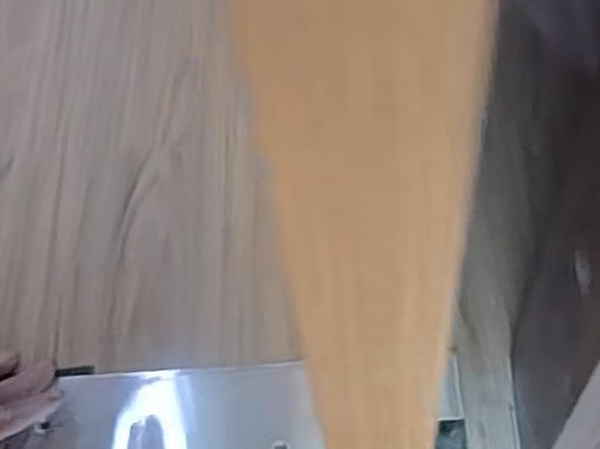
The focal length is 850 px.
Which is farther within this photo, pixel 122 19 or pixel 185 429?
pixel 122 19

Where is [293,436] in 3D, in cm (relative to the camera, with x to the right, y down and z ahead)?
(-0.4, 14.6, 57.2)

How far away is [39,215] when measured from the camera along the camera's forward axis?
27.76 inches

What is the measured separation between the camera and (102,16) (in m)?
0.805

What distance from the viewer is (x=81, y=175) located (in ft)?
2.350

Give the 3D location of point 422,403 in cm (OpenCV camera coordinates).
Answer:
(3.5, 5.2, 24.1)

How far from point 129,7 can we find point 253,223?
266mm

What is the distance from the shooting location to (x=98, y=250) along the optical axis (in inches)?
27.02

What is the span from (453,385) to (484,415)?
0.029 meters

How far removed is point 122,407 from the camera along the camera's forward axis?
0.597 metres

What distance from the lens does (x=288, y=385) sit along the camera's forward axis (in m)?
0.589

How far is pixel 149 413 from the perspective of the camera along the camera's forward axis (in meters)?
0.595

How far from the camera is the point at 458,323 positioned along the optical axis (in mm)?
626

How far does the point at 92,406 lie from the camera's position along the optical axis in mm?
602

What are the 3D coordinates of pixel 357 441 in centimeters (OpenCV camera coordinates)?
(1.9, 7.0, 26.9)

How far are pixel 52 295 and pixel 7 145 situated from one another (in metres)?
0.147

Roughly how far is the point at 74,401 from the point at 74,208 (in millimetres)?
174

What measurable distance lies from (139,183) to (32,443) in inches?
8.94

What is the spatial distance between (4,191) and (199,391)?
0.833ft
